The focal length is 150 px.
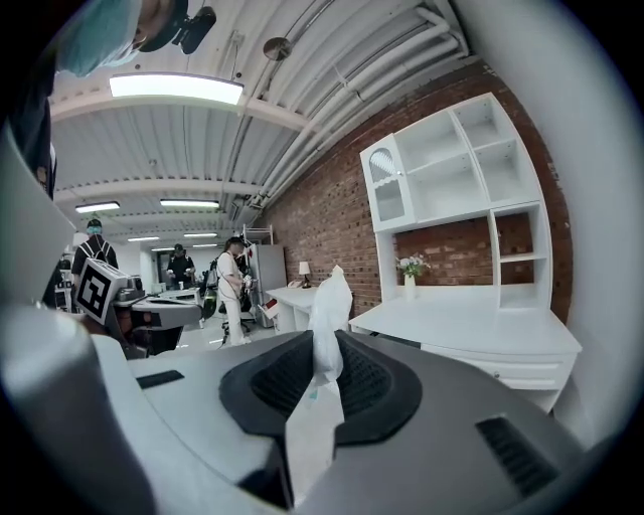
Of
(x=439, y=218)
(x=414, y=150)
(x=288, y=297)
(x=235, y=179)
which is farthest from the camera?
(x=235, y=179)

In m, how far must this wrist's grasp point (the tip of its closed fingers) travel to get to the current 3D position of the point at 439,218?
0.938

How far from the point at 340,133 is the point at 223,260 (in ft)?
7.073

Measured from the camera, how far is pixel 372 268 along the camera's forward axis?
1.448 m

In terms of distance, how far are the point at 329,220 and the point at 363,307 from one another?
1107 mm

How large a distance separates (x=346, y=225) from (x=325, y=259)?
546mm

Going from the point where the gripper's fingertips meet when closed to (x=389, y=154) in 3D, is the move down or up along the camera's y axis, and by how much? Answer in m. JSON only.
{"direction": "up", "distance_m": 0.755}

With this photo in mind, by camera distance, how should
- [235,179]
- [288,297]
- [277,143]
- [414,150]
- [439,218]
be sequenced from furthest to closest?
[235,179] → [277,143] → [288,297] → [414,150] → [439,218]

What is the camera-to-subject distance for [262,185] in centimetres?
307.2

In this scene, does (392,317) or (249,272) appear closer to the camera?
(392,317)

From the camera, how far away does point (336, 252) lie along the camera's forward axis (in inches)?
71.82

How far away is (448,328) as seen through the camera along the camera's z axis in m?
0.531

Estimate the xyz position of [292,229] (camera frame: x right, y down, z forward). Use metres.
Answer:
(-0.579, -0.483, 2.650)

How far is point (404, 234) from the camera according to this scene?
117.9 cm

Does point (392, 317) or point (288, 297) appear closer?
point (392, 317)

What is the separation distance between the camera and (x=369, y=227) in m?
1.445

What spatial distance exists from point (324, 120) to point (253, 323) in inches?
141.11

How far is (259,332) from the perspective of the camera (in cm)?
234.9

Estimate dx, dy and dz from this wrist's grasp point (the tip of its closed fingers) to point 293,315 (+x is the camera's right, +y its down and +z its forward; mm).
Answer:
(-441, 778, 1955)

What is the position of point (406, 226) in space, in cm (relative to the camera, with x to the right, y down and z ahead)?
(54.0, -20.1, 93.5)

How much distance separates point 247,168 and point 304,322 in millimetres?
2775

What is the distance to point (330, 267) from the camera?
1.931 meters

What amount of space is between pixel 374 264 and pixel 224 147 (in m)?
2.665

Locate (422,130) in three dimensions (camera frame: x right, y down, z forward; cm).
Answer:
(66.4, -86.7, 75.3)

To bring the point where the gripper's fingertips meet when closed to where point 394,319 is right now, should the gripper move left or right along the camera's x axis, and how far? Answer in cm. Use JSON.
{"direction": "right", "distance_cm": 38.6}

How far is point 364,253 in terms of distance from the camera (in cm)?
151.5

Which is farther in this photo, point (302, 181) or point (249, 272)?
point (249, 272)
